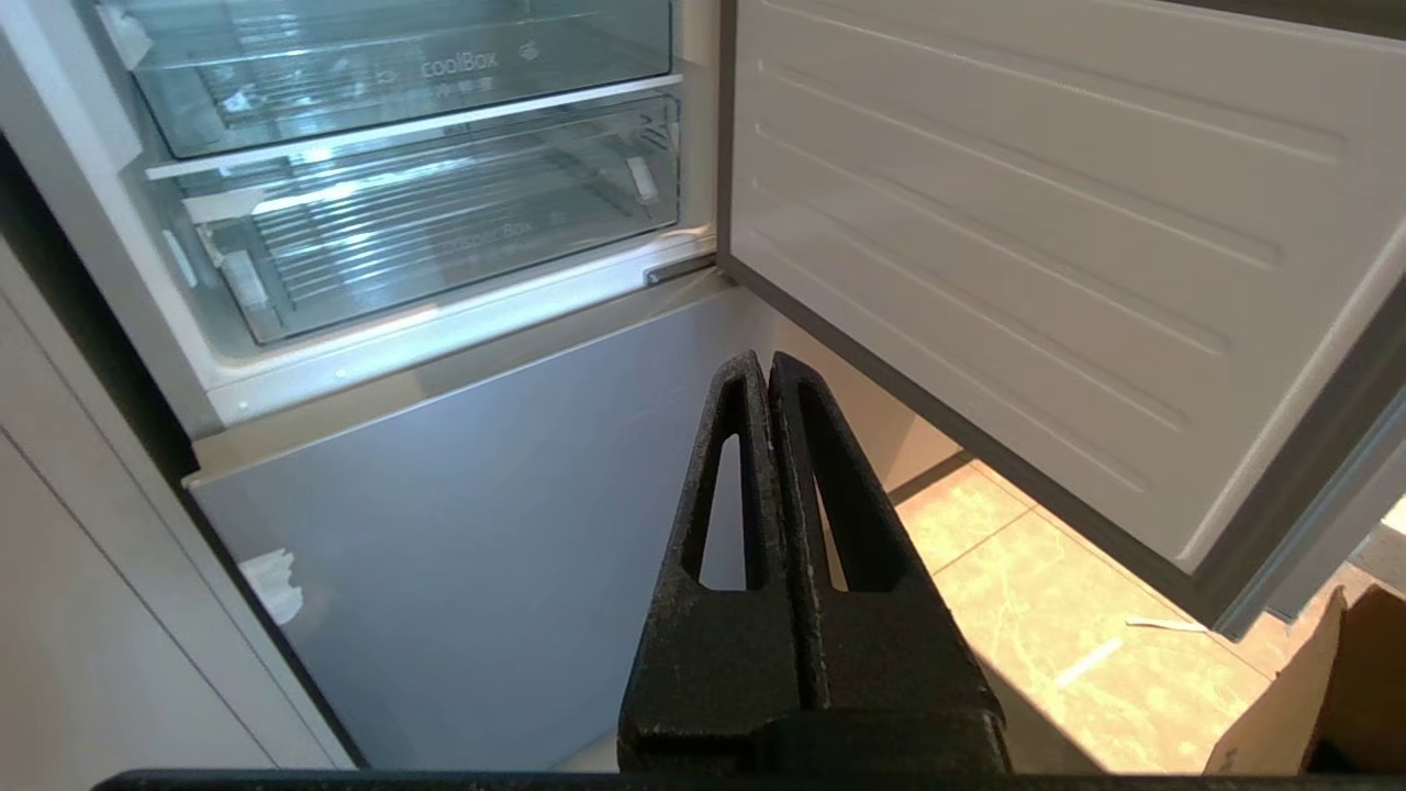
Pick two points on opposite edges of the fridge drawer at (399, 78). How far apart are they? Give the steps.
Real size ≈ 39.0 cm
Edge pixels: (136, 78), (634, 78)
Apparent size = 634 - 136 = 498 px
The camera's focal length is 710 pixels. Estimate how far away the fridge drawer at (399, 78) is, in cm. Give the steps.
Depth = focal length × real size / apparent size = 710 × 39.0 / 498 = 55.6 cm
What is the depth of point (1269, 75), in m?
0.33
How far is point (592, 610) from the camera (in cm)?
96.4
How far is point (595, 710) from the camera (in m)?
1.11
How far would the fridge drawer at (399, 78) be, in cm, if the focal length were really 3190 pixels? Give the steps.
Depth = focal length × real size / apparent size = 3190 × 39.0 / 498 = 249.8 cm
